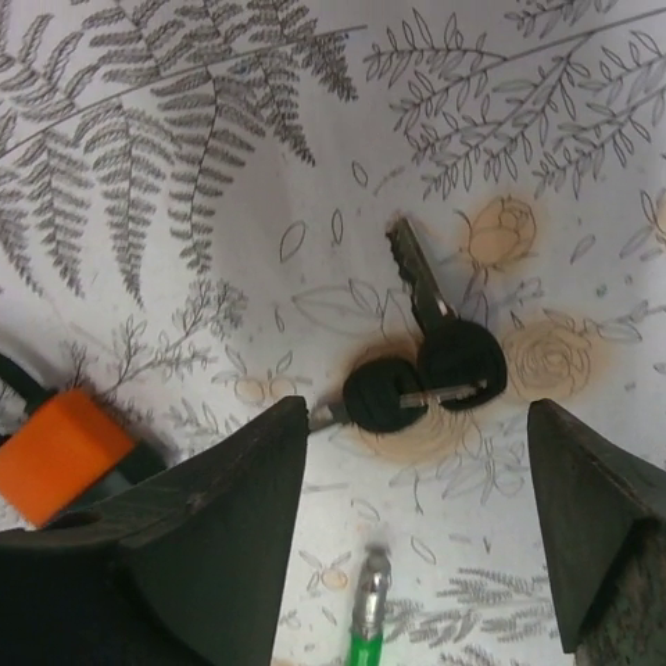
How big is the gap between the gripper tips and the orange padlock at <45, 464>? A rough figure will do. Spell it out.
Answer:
eleven centimetres
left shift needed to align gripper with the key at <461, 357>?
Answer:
no
